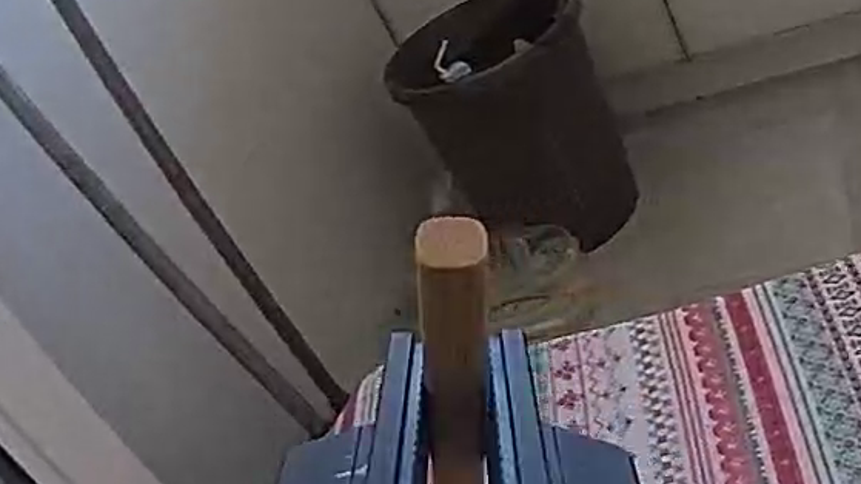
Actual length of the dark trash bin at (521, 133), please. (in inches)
Approx. 12.4 inches
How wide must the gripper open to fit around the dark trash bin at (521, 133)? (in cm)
Approx. 21.5 centimetres
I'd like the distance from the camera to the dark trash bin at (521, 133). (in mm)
Approx. 1102 millimetres
